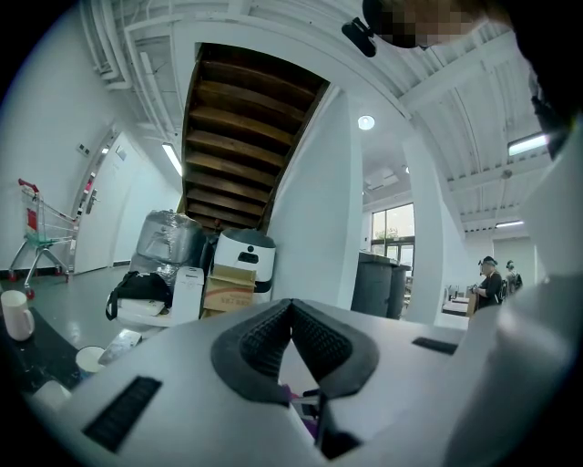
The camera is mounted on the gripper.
Q1. From the camera, how far is the surface at [333, 183]? In centimetres, please. No need to be exact.
A1. The surface at [333, 183] sits about 80 centimetres away.

Q2. From the camera, how far is the surface at [386, 196]? In centimetres, please. No need to be exact.
A2. The surface at [386, 196] sits about 615 centimetres away.

Q3. From the camera, how far is the surface at [406, 221]? In centimetres, please. No need to be exact.
A3. The surface at [406, 221] sits about 537 centimetres away.

Q4. From the camera, how far is the surface at [217, 260]? In centimetres, please. No need to be exact.
A4. The surface at [217, 260] sits about 103 centimetres away.

